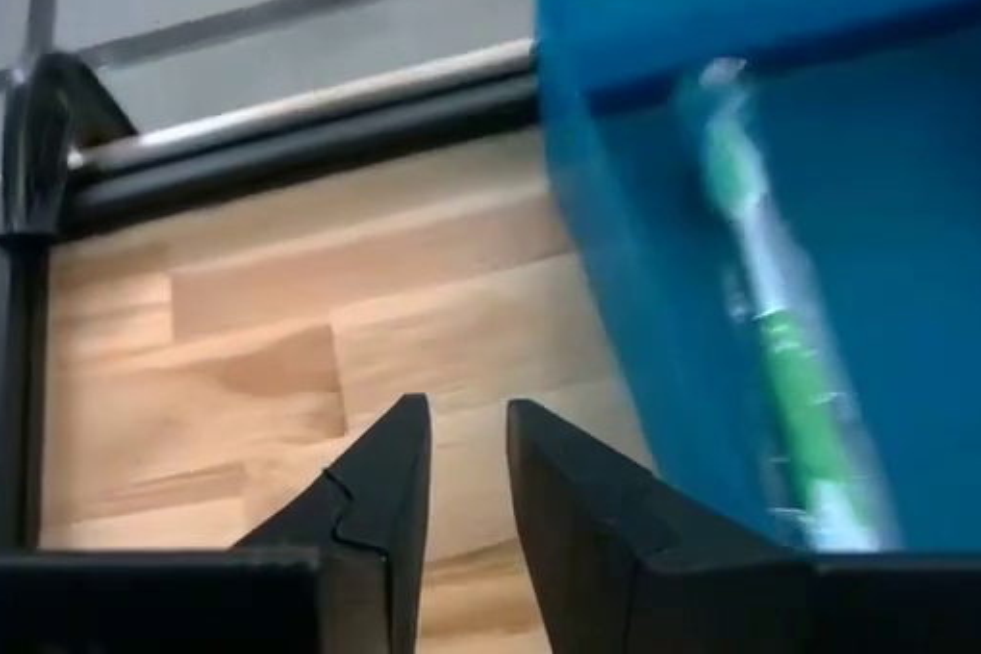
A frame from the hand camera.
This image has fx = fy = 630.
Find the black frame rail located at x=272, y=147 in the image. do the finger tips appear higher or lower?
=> lower
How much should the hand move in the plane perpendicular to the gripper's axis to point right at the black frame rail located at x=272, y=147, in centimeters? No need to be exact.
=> left 6 cm, up 3 cm
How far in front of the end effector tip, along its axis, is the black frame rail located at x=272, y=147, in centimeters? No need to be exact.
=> approximately 14 cm
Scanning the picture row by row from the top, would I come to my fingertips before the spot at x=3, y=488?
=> yes
